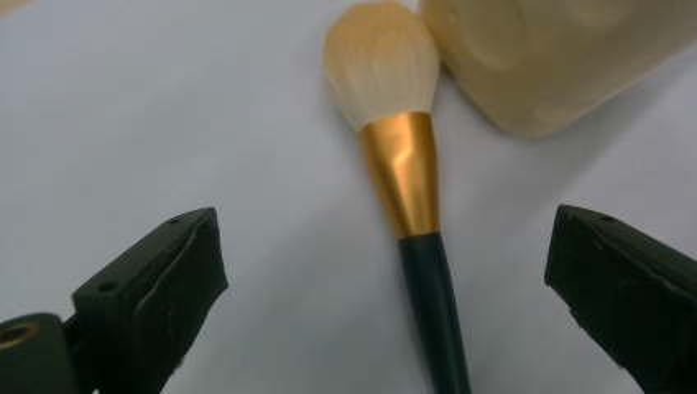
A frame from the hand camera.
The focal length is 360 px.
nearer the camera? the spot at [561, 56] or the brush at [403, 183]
The spot at [561, 56]
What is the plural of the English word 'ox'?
Oxen
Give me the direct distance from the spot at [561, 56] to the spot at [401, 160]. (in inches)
2in
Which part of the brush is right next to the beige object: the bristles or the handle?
Bristles
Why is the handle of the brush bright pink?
The handle isn't pink; it is a very dark colour.
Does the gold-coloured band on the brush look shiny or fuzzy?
Shiny
